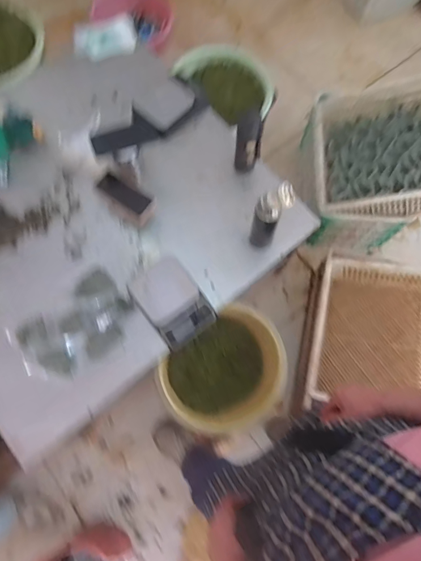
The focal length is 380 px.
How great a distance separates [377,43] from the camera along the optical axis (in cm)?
197.3

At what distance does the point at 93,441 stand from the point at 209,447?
18.67 inches

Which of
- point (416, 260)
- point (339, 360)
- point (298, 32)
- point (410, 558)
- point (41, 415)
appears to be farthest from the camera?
point (298, 32)

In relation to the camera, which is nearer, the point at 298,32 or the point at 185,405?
the point at 185,405

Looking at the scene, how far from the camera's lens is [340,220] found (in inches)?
53.28

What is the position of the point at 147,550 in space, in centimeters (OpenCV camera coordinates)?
(-21.5, 92.8, 131.8)

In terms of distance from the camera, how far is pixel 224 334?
119.3 cm

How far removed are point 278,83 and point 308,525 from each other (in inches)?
81.88

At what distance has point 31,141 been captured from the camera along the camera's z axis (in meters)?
1.24

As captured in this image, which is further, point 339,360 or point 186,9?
point 186,9

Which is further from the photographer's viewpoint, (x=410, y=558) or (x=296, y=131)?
(x=296, y=131)

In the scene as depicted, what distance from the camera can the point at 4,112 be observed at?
4.000 feet

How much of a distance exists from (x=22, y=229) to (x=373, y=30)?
199.5cm

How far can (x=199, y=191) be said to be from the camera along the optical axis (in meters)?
1.14

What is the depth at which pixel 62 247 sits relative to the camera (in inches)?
43.57

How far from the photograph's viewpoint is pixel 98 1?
1.74m

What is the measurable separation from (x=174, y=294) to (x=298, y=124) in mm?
1441

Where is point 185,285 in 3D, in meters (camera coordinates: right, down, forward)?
(-0.067, 0.014, 1.016)

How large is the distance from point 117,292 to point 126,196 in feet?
0.86

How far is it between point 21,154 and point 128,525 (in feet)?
4.23

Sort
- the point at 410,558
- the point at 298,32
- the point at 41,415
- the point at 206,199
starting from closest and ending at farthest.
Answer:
1. the point at 410,558
2. the point at 41,415
3. the point at 206,199
4. the point at 298,32

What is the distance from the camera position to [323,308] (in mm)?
1250

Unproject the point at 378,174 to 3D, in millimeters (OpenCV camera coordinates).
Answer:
(585, -368, 1302)
